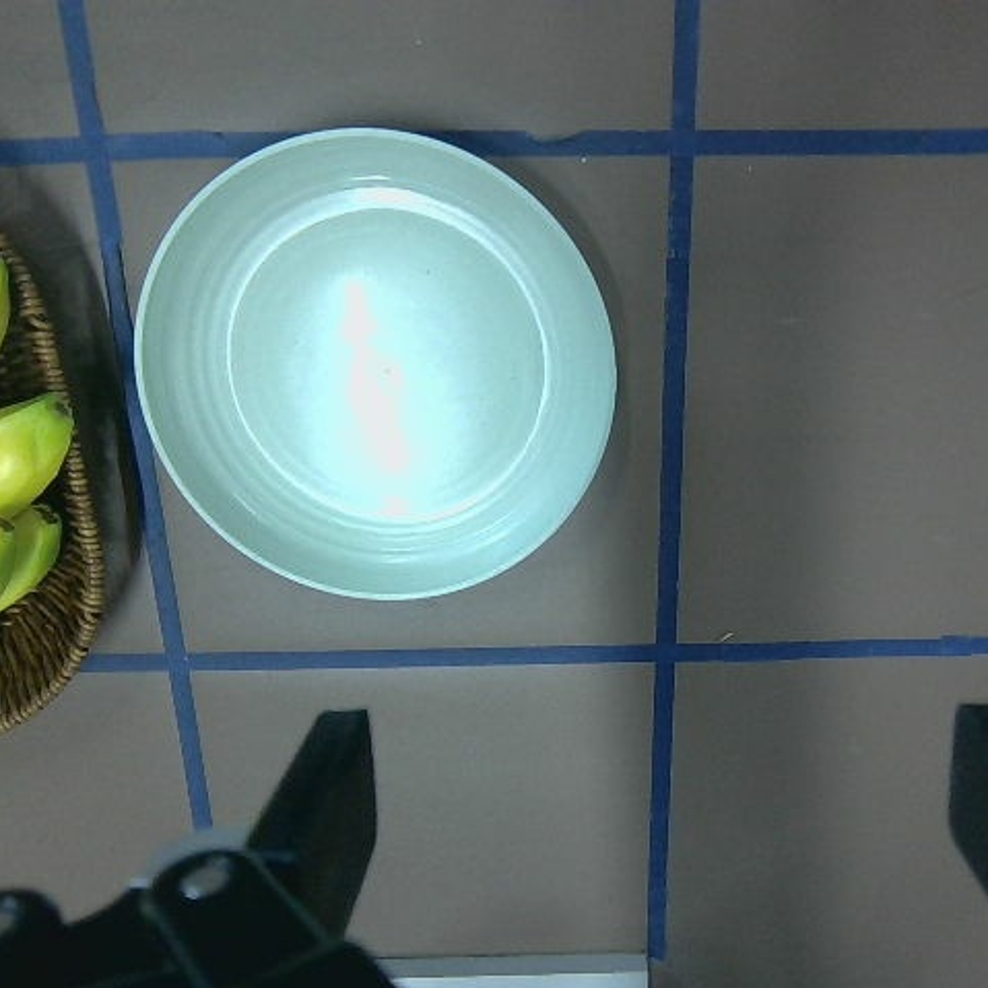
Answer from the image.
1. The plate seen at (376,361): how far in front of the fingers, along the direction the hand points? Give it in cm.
26.8 cm
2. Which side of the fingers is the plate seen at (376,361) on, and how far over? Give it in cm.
11.0 cm to the left
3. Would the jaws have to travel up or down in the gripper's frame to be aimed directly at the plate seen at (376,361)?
up
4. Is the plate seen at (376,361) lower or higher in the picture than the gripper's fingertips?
higher
